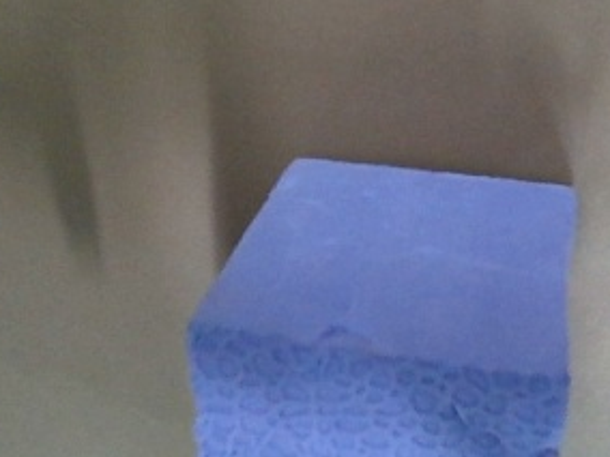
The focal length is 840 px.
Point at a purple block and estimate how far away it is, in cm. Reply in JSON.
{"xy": [376, 340], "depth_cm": 12.7}
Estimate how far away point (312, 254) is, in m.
0.146
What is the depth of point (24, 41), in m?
0.180
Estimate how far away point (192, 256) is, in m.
0.196
